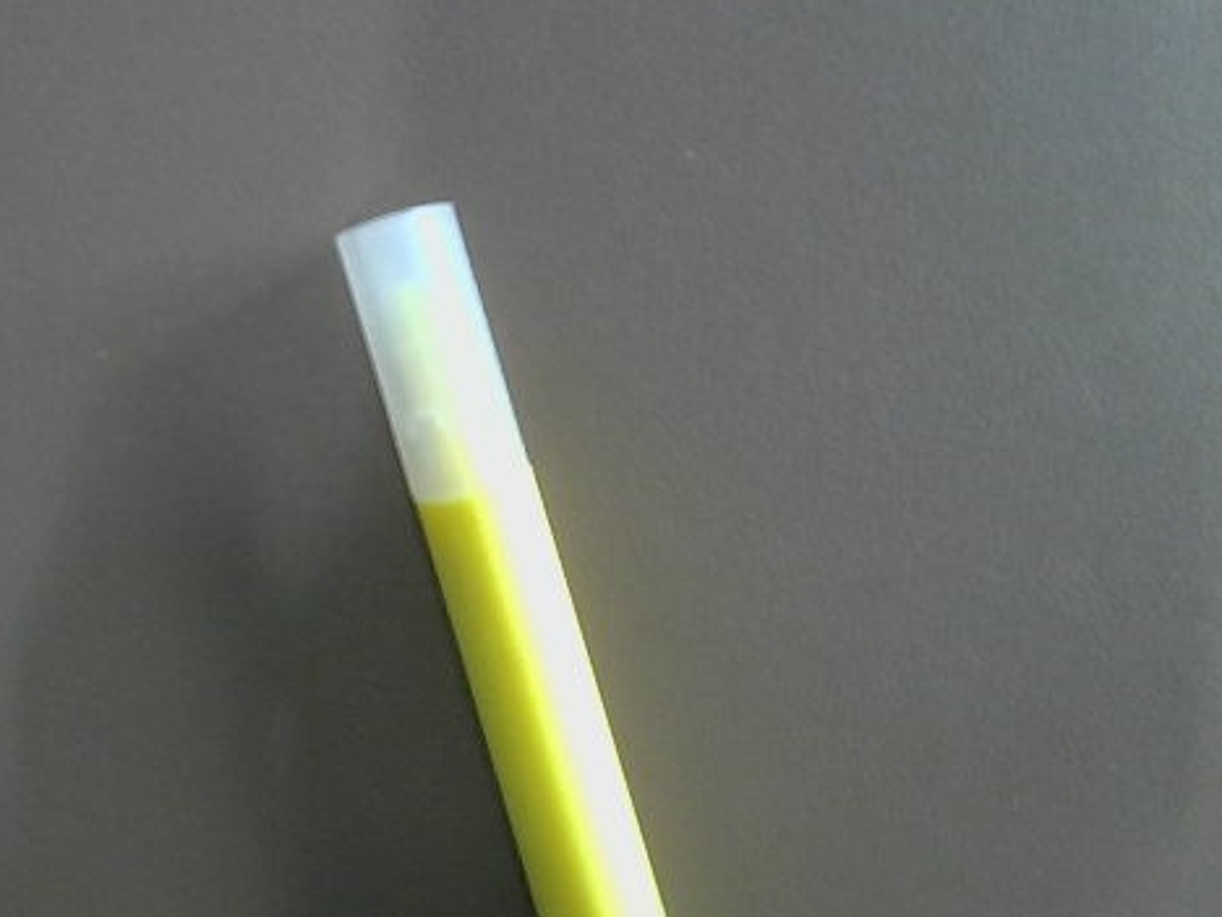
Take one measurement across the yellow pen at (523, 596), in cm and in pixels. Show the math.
Physical span ≈ 1.6 cm
Opposite edges: (449, 619), (569, 583)
Span in pixels = √((569 − 449)² + (619 − 583)²) = 125 px
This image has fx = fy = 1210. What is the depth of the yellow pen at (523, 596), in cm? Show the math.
Distance from the camera = focal length × physical span / span in pixels = 1210 × 1.6 / 125 = 15.5 cm
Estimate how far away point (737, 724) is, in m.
0.16
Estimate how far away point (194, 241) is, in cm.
15.9
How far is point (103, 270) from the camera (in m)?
0.16
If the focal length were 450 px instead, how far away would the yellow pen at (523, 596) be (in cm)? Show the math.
Distance from the camera = focal length × physical span / span in pixels = 450 × 1.6 / 125 = 5.8 cm
